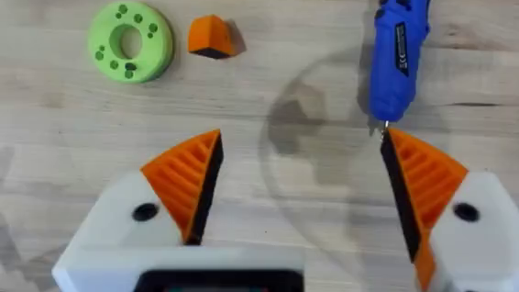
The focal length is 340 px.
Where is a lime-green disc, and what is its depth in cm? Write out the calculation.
Location: (123, 16)
Edges: (88, 42), (172, 42)
Size in pixels = 172 - 88 = 84 px
Actual size: about 9.2 cm
Depth = focal length * actual size / size in pixels = 340 * 9.2 / 84 = 37.2 cm
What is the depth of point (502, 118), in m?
0.363
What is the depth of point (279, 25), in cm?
36.9
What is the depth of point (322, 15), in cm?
36.5
